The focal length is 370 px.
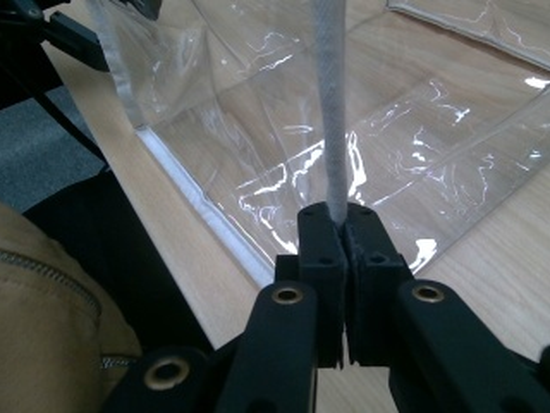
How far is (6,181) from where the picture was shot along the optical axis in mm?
1337

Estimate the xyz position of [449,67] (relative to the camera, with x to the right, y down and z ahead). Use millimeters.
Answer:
(129, -102, 266)

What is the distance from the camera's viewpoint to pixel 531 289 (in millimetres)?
162

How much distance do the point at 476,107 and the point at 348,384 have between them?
7.55 inches

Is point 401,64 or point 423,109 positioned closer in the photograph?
point 423,109

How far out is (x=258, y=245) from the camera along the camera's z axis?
20.1 cm

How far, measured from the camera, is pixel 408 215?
19.6 cm

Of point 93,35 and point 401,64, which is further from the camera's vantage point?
point 401,64

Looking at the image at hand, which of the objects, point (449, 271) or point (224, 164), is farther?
point (224, 164)

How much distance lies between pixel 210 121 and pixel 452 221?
0.564ft

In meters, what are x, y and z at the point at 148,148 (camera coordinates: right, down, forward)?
(-0.085, -0.039, 0.261)

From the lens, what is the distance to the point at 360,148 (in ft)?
0.757

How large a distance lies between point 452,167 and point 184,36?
10.05 inches

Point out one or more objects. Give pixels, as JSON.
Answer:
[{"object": "tan sleeve", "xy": [14, 293]}]

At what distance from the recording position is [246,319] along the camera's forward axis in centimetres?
17.7

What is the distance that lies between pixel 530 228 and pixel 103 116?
0.962ft

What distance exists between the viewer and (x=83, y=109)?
0.302 meters

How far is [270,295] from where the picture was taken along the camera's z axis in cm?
7.0
